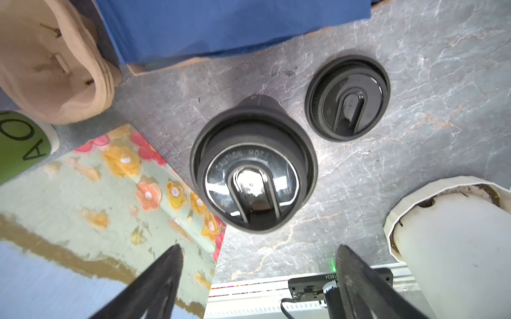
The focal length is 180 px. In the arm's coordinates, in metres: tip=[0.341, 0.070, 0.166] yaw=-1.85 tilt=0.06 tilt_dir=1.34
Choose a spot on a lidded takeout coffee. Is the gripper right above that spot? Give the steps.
Lidded takeout coffee: at (253, 176)
Spot straight below the gripper: (259, 206)
Error right in the image ~ -0.004 m
Error up in the image ~ 0.025 m
Image right, in the arm's axes = (cos(yaw), sin(yaw)) = (cos(-1.85), sin(-1.85)) = (-0.276, -0.961)
Image up, in the arm's axes = (-sin(yaw), cos(yaw)) = (0.961, -0.276)
Move = error right * image right + error up * image up = -0.004 * (-0.276, -0.961) + 0.025 * (0.961, -0.276) = (0.025, -0.003) m
Goal = tip + move = (0.341, 0.070) + (0.025, -0.003) = (0.366, 0.067) m
Distance to move = sqrt(0.025**2 + (-0.003)**2) = 0.025 m
Lined up (within 0.02 m)? 0.025 >= 0.02, so no
